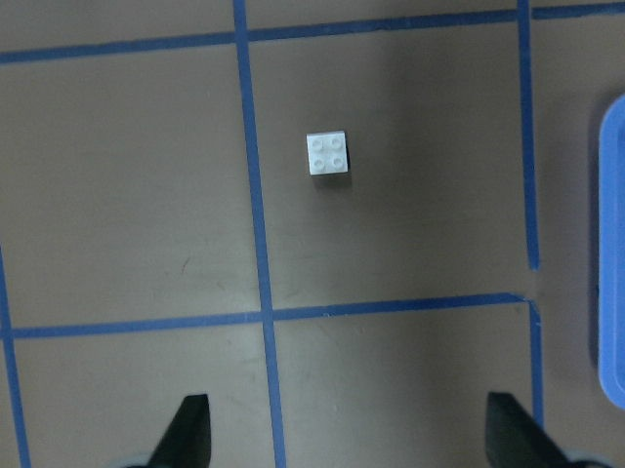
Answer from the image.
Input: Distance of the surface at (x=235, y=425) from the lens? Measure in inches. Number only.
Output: 15.7
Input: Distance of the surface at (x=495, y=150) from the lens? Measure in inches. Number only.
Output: 14.6
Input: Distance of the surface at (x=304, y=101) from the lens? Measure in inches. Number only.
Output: 14.5
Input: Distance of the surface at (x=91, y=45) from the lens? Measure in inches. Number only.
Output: 14.4
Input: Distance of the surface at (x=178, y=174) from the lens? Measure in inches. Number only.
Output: 14.8
